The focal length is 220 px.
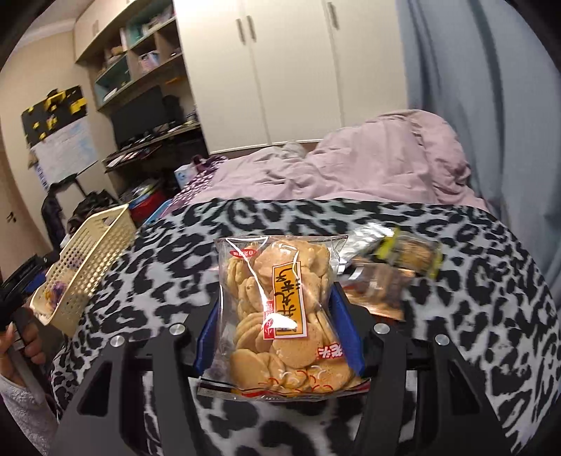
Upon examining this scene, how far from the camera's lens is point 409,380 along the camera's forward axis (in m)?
0.116

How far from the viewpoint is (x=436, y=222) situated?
249mm

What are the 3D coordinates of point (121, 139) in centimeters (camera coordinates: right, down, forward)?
(-167.7, -97.4, 168.1)

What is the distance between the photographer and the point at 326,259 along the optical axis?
0.379 feet

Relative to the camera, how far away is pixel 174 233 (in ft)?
1.071

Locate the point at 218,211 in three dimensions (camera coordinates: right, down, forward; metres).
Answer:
(-0.105, -0.034, 0.358)

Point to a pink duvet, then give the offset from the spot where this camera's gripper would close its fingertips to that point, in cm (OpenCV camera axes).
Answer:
(368,165), offset (31.0, -26.8, 55.8)

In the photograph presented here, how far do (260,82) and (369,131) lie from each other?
70.1cm

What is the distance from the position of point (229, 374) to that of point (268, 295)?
0.043m

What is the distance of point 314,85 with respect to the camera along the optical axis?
3.161 ft

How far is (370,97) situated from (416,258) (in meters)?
1.109

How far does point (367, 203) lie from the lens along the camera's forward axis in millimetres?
310

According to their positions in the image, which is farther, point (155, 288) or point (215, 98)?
point (215, 98)

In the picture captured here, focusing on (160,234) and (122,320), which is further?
(160,234)

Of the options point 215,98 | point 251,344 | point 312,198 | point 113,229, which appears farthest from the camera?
point 215,98

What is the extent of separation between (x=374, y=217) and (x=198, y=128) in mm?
1475

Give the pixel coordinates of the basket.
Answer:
[91, 256]

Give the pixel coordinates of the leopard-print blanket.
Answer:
[491,316]

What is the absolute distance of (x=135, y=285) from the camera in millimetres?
248

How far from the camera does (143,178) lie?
1.903 metres
